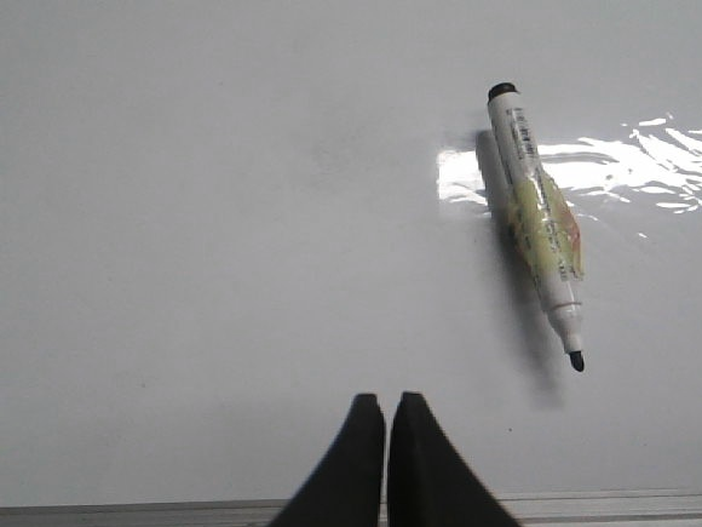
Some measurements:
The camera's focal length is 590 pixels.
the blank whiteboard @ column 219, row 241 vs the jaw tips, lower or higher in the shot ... higher
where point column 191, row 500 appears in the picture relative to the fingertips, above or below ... below
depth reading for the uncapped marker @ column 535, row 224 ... 24.4cm
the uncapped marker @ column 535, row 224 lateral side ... right
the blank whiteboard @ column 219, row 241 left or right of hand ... left
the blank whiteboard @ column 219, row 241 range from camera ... 26.9cm
